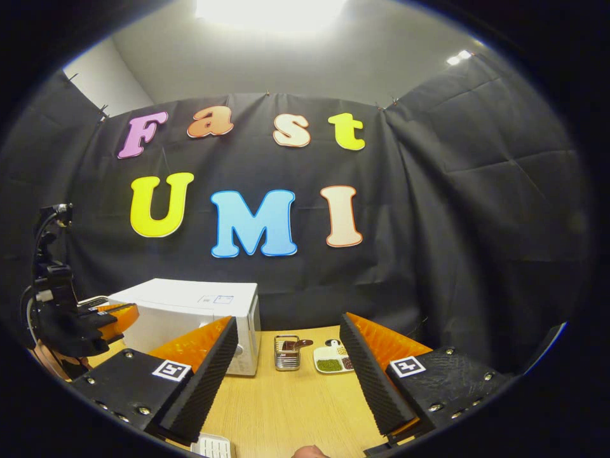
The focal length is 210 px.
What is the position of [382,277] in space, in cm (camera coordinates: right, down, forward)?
(35.3, 24.6, 85.4)

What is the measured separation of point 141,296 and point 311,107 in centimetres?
122.1

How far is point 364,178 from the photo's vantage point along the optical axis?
92.4 cm

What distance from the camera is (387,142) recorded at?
3.164 ft

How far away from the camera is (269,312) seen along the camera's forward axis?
762 millimetres

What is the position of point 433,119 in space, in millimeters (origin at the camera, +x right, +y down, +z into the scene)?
(622, -583, 697)

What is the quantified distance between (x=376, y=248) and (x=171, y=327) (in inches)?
33.12

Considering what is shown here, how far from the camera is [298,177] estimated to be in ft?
2.854

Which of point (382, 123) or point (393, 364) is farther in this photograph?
point (382, 123)

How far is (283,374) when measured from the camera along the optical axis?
0.408m

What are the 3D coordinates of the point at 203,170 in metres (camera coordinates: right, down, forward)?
(-0.441, -0.297, 0.781)

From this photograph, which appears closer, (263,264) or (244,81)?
(263,264)

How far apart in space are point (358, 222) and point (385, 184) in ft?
0.881

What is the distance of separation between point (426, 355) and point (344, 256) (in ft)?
2.607

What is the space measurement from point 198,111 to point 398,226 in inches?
47.59

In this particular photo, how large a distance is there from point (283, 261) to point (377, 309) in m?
0.507

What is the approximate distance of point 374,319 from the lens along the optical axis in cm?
82.3

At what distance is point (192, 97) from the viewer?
0.803m

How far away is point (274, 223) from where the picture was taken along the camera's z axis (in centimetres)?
82.2

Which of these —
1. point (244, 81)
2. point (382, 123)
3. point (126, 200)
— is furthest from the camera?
point (244, 81)

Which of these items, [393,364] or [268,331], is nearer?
[393,364]

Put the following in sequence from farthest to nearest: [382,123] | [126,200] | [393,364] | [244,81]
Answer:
[244,81]
[382,123]
[126,200]
[393,364]

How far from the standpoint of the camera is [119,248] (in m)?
0.634
